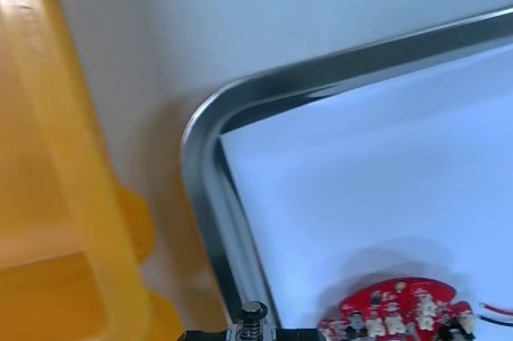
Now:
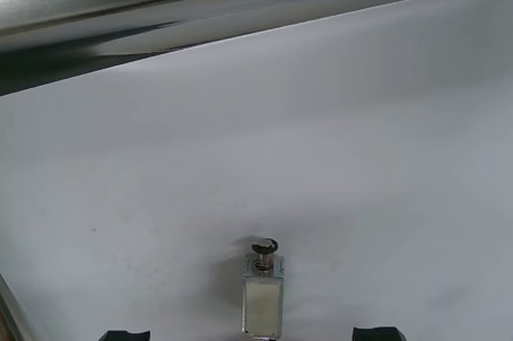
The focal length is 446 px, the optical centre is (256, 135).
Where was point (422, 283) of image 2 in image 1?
[464, 212]
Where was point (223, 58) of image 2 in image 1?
[359, 95]
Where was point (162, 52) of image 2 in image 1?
[330, 94]
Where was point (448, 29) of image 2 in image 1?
[466, 73]
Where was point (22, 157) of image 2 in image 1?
[261, 150]
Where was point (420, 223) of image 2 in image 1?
[460, 175]
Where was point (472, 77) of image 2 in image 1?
[480, 95]
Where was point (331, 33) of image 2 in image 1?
[410, 79]
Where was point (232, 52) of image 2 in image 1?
[363, 92]
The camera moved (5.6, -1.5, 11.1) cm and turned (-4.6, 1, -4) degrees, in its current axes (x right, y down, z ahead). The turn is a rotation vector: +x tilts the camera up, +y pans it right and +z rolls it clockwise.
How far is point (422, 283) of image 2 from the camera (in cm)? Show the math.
Match in image 1: (464, 212)
Lens distortion: small
With the camera's turn undone = (464, 212) rotated by (4.6, -1, 4) degrees = (448, 189)
Disparity in y = 189 - 283 = -94 px
Pixels from centre = 189 - 135 = 54 px
Depth = (focal length × move down - pixels from centre × move ahead) / disparity = (446 × (-1.5) - 54 × 11.1) / (-94) = (-669 - 599.4) / (-94) = -1268.4 / (-94) = 13.5 cm
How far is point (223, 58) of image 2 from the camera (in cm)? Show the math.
Match in image 1: (359, 95)
Lens distortion: small
With the camera's turn undone = (359, 95) rotated by (4.6, -1, 4) degrees = (356, 66)
Disparity in x = 356 - 223 = 133 px
Pixels from centre = 356 - 256 = 100 px
Depth = (focal length × move right - pixels from centre × move ahead) / disparity = (446 × 5.6 - 100 × 11.1) / 133 = (2497.6 - 1110) / 133 = 1387.6 / 133 = 10.4 cm
